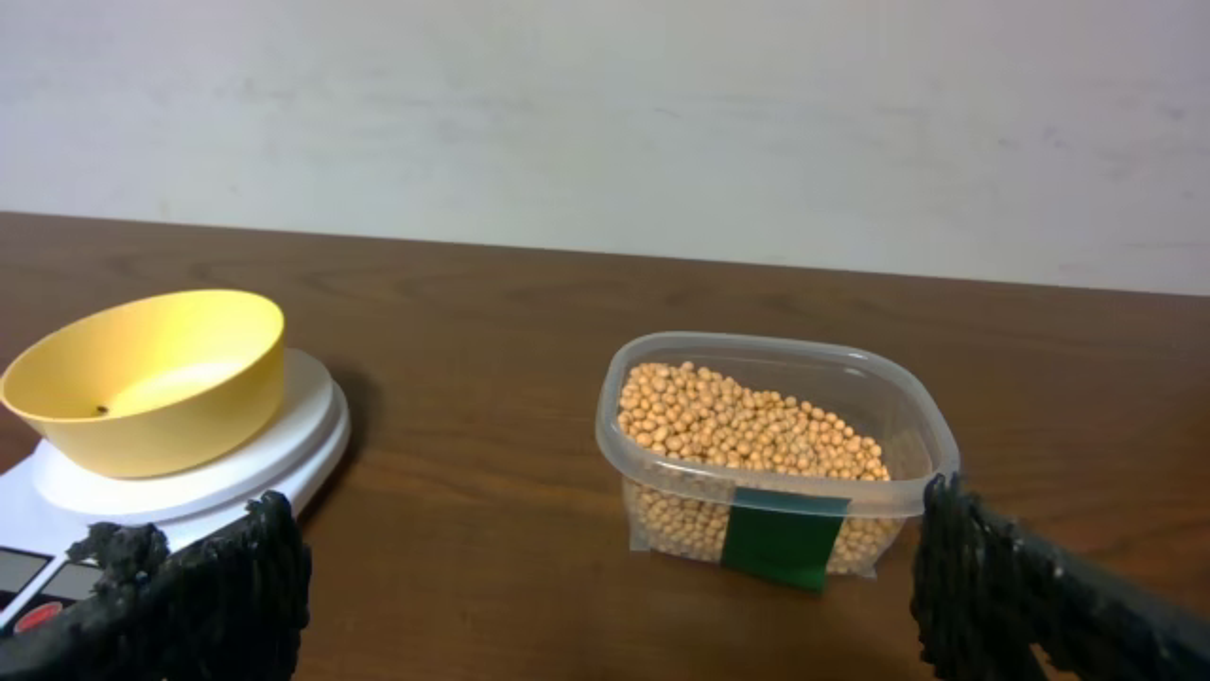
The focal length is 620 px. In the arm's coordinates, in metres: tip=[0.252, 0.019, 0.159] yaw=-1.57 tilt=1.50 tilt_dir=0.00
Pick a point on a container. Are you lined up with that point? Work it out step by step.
Container: pixel (817, 523)
Where the gripper would land if lowered straight down: below the image
Error right in the image ~ 0.090 m
Error up in the image ~ 0.120 m
Image right, in the arm's axes = (cos(yaw), sin(yaw)) = (cos(-1.57), sin(-1.57)) = (0.001, -1.000)
Image up, in the arm's axes = (-sin(yaw), cos(yaw)) = (1.000, 0.001)
Move = error right * image right + error up * image up = 0.090 * (0.001, -1.000) + 0.120 * (1.000, 0.001) = (0.120, -0.090) m
Target = tip + move = (0.252, 0.019) + (0.120, -0.090) = (0.372, -0.071) m
Distance to move = sqrt(0.120**2 + (-0.090)**2) = 0.150 m
Lined up (within 0.02 m)? 0.150 >= 0.02, so no
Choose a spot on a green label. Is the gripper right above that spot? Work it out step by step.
Green label: pixel (779, 541)
Where the gripper would land if lowered straight down: below the image
Error right in the image ~ 0.078 m
Error up in the image ~ 0.125 m
Image right, in the arm's axes = (cos(yaw), sin(yaw)) = (cos(-1.57), sin(-1.57)) = (0.001, -1.000)
Image up, in the arm's axes = (-sin(yaw), cos(yaw)) = (1.000, 0.001)
Move = error right * image right + error up * image up = 0.078 * (0.001, -1.000) + 0.125 * (1.000, 0.001) = (0.125, -0.078) m
Target = tip + move = (0.252, 0.019) + (0.125, -0.078) = (0.377, -0.059) m
Distance to move = sqrt(0.125**2 + (-0.078)**2) = 0.147 m
Lined up (within 0.02 m)? 0.147 >= 0.02, so no
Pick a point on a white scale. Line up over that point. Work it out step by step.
White scale: pixel (57, 498)
Where the gripper would land if lowered straight down: below the image
Error right in the image ~ -0.252 m
Error up in the image ~ 0.143 m
Image right, in the arm's axes = (cos(yaw), sin(yaw)) = (cos(-1.57), sin(-1.57)) = (0.001, -1.000)
Image up, in the arm's axes = (-sin(yaw), cos(yaw)) = (1.000, 0.001)
Move = error right * image right + error up * image up = -0.252 * (0.001, -1.000) + 0.143 * (1.000, 0.001) = (0.143, 0.252) m
Target = tip + move = (0.252, 0.019) + (0.143, 0.252) = (0.395, 0.271) m
Distance to move = sqrt(0.143**2 + 0.252**2) = 0.290 m
Lined up to begin with (within 0.02 m)? 0.290 >= 0.02, so no
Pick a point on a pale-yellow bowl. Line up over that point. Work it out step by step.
Pale-yellow bowl: pixel (148, 386)
Where the gripper would land if lowered straight down: below the image
Error right in the image ~ -0.242 m
Error up in the image ~ 0.204 m
Image right, in the arm's axes = (cos(yaw), sin(yaw)) = (cos(-1.57), sin(-1.57)) = (0.001, -1.000)
Image up, in the arm's axes = (-sin(yaw), cos(yaw)) = (1.000, 0.001)
Move = error right * image right + error up * image up = -0.242 * (0.001, -1.000) + 0.204 * (1.000, 0.001) = (0.204, 0.242) m
Target = tip + move = (0.252, 0.019) + (0.204, 0.242) = (0.456, 0.261) m
Distance to move = sqrt(0.204**2 + 0.242**2) = 0.317 m
Lined up to begin with (within 0.02 m)? 0.317 >= 0.02, so no
